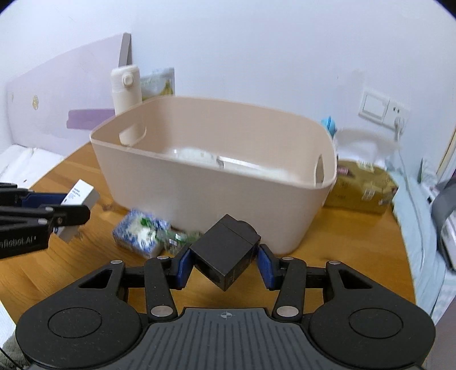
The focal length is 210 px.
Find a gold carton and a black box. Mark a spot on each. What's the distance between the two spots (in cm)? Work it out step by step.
Gold carton: pixel (361, 188), depth ≈ 27.6 cm
Black box: pixel (224, 250), depth ≈ 12.2 cm
Offset in the image plane ≈ 21.2 cm
Depth offset = 27.6 − 12.2 = 15.4 cm
Distance = √(offset in the image plane² + depth offset²) = √(21.2² + 15.4²) = 26.2 cm
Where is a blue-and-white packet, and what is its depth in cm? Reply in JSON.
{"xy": [139, 234], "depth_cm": 23.1}
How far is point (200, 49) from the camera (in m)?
0.522
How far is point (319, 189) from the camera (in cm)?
16.0
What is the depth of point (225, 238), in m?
0.128
